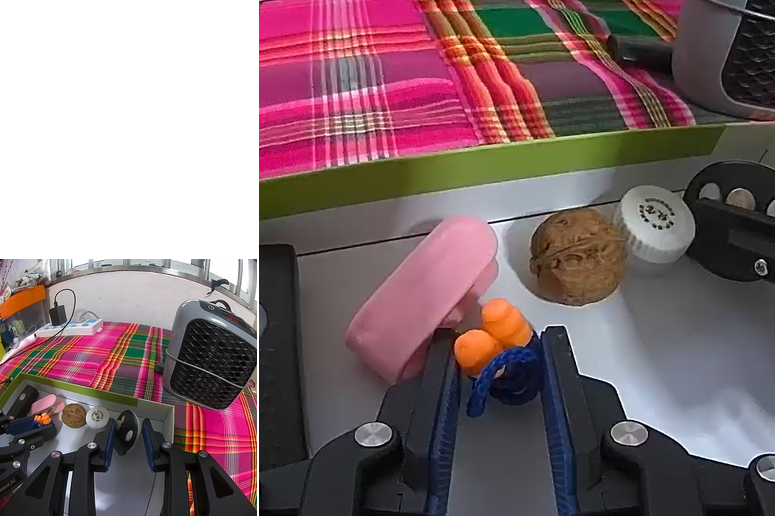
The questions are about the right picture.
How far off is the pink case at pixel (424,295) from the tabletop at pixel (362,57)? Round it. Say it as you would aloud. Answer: fifteen centimetres
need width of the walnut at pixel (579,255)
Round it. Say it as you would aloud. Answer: three centimetres
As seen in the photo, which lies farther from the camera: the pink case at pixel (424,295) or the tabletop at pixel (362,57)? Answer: the tabletop
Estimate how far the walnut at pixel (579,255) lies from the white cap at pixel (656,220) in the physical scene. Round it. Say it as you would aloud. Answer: three centimetres
